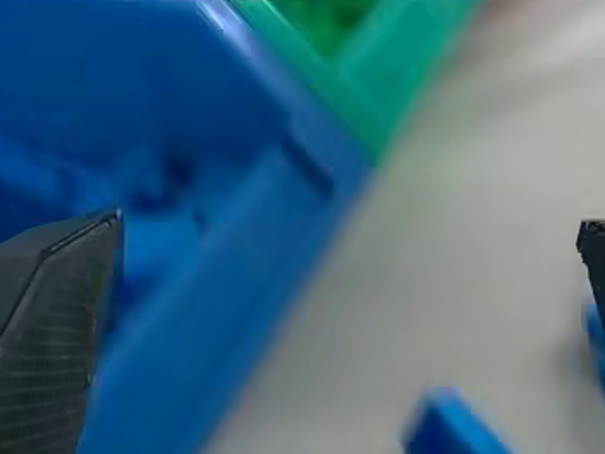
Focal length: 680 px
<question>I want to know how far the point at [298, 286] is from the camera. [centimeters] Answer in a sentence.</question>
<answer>The depth is 17.4 centimeters.</answer>
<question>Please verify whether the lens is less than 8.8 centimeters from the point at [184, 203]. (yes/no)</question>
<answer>no</answer>
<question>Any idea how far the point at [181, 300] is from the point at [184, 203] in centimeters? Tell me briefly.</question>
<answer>5.3 centimeters or so.</answer>
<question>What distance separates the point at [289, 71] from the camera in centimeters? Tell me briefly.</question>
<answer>Roughly 17.6 centimeters.</answer>
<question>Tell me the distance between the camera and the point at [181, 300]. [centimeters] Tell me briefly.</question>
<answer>Somewhere near 14.6 centimeters.</answer>
